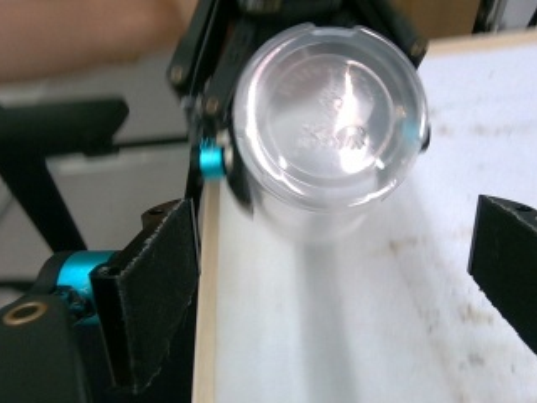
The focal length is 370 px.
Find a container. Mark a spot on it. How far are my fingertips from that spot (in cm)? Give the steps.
Where the fingertips would meet: pixel (323, 222), depth ~ 11.2 cm
Container: pixel (331, 121), depth ~ 10.3 cm
Ahead = object depth - fingertip depth = 10.3 - 11.2 = -0.9 cm
Right of the fingertips ~ 0.1 cm
Down from the fingertips ~ -2.9 cm
Total distance = sqrt(ahead**2 + right**2 + down**2) = sqrt((-0.9)**2 + 0.1**2 + (-2.9)**2) = 3.0 cm
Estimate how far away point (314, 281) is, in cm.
27.3
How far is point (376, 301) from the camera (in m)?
0.26
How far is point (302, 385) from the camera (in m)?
0.22
